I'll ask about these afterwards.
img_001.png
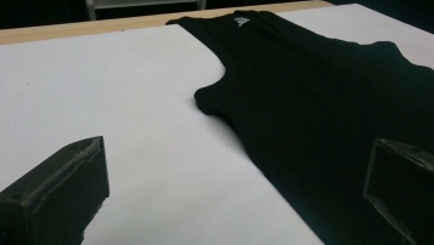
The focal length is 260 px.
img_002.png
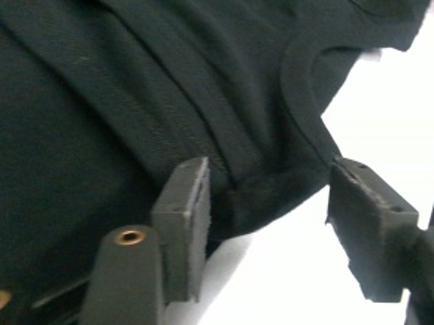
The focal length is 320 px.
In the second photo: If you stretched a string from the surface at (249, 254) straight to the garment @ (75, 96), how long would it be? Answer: Close to 3.6 inches.
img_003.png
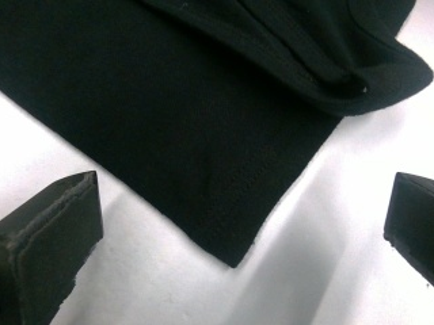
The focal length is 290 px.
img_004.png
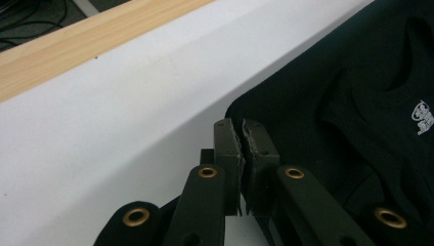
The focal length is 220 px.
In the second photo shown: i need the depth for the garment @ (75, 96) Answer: It's about 5.0 inches away.
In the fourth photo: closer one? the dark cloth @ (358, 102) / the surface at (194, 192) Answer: The surface at (194, 192), I think.
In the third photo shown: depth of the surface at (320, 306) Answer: That's 4.0 inches.
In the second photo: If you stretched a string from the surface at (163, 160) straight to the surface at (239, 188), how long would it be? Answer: I'd say 1.2 inches.
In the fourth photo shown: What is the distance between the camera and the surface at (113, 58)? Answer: I'd say 10.3 inches.
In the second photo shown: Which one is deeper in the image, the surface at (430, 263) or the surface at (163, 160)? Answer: I'd go with the surface at (163, 160).
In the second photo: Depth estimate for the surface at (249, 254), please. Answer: About 5.0 inches.
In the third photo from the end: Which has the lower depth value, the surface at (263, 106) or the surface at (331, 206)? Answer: The surface at (331, 206) sits closer.
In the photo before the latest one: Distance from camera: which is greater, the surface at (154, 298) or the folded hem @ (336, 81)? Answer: Probably the folded hem @ (336, 81).
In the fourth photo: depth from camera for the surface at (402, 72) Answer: 8.7 inches, roughly.
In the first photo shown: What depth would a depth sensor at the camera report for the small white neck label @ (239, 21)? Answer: The small white neck label @ (239, 21) sits about 17.9 inches away.
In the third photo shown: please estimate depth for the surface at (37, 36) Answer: Around 4.8 inches.
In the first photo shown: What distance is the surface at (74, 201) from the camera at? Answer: Maybe 2.7 inches.
